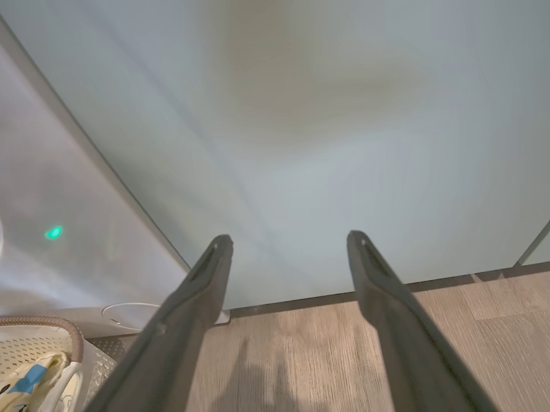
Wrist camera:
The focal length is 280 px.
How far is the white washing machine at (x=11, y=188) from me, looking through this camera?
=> 22.4 centimetres.
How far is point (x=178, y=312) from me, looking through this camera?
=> 7.4 centimetres.
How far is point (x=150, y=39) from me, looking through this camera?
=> 15.3 centimetres.
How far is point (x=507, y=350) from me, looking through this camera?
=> 37.2 centimetres.
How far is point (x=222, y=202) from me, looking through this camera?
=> 24.8 centimetres.
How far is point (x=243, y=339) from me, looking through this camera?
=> 45.9 centimetres.
